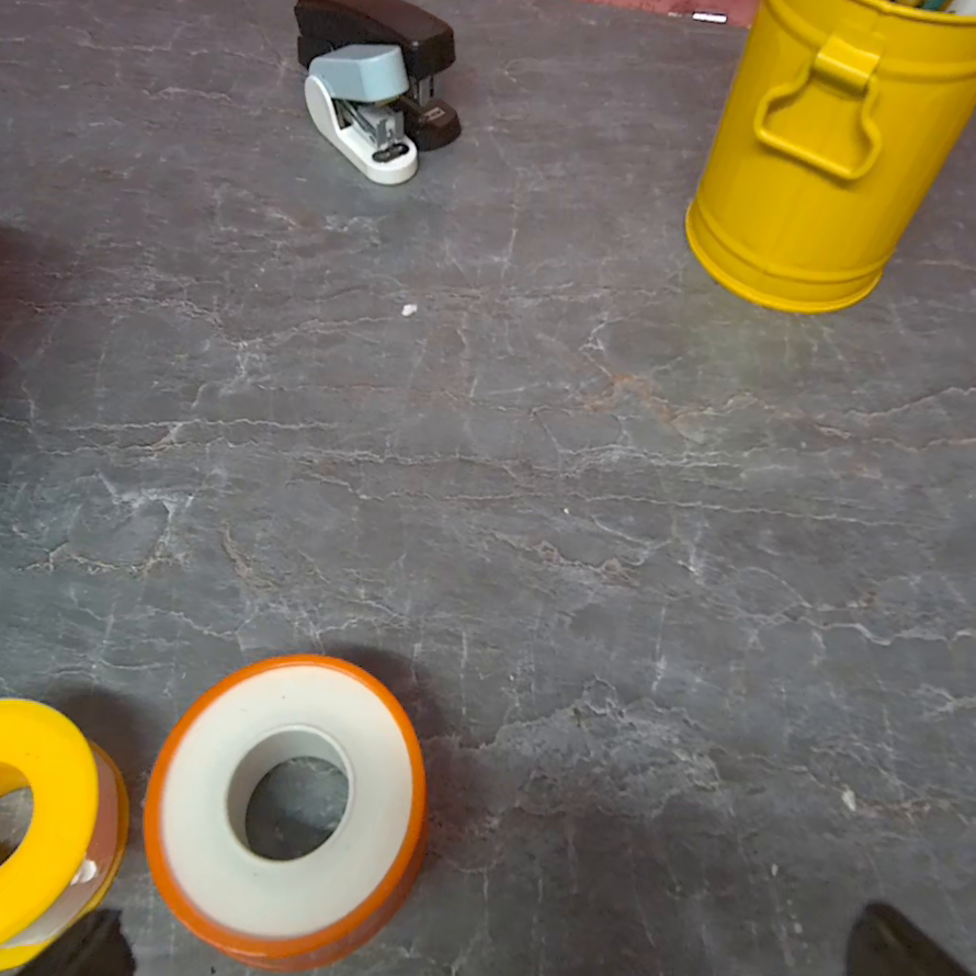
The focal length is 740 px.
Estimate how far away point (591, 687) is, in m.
0.234
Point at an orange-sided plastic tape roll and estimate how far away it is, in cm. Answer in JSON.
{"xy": [283, 915], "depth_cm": 17.5}
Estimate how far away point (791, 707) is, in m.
0.234
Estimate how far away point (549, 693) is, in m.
0.232
